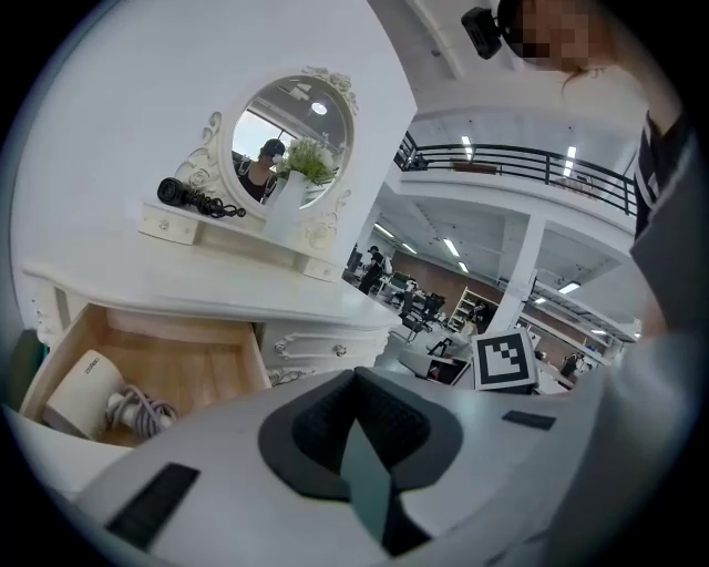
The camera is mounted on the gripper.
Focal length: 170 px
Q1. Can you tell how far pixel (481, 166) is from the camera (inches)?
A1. around 86.5 inches

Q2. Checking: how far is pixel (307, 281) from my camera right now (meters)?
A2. around 0.570 meters

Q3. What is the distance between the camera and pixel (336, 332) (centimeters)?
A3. around 40.4 centimeters

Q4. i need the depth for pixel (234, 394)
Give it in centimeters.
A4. around 21.2 centimeters

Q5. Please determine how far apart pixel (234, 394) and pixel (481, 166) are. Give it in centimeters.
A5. around 389.2 centimeters

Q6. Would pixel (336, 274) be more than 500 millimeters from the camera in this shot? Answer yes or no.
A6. yes

